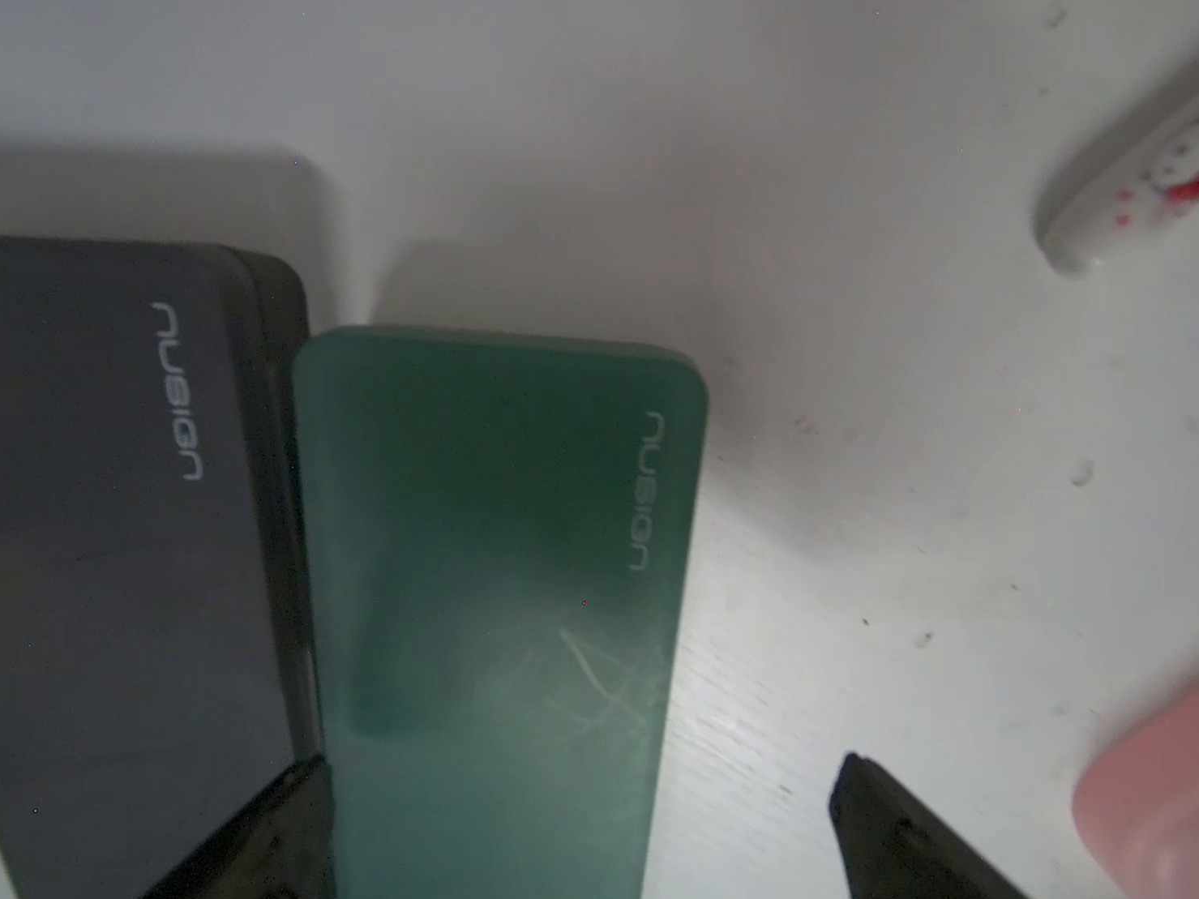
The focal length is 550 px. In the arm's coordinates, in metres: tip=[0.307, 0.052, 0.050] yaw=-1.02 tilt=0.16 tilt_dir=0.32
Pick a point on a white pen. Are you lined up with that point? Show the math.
White pen: at (1163, 177)
Where the gripper would land: (582, 728)
Gap right in the image ≈ 0.099 m
Gap up in the image ≈ 0.094 m
Image right, in the arm's axes = (cos(yaw), sin(yaw)) = (cos(-1.02), sin(-1.02)) = (0.523, -0.852)
Image up, in the arm's axes = (-sin(yaw), cos(yaw)) = (0.852, 0.523)
Move = gap right × image right + gap up × image up = 0.099 × (0.523, -0.852) + 0.094 × (0.852, 0.523) = (0.132, -0.035) m
Goal = tip + move = (0.307, 0.052) + (0.132, -0.035) = (0.439, 0.017) m
Distance to move = √(0.132² + (-0.035)²) = 0.137 m
Lined up (within 0.02 m)? 0.137 ≥ 0.02, so no
